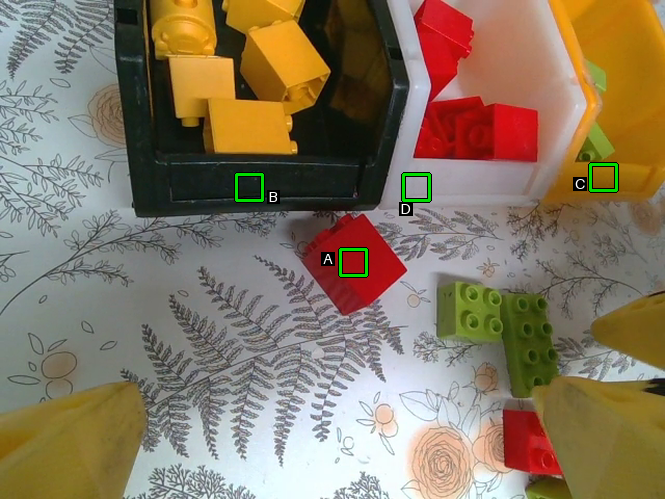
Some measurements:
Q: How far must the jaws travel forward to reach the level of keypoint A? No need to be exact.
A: Still 11 cm.
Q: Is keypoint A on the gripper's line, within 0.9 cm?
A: no
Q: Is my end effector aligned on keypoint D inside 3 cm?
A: no
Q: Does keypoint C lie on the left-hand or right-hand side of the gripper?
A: I'm going with right.
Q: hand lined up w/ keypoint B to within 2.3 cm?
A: no
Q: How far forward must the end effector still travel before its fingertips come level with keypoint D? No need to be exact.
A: 14 cm more.
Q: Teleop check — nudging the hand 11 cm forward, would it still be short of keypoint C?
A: yes
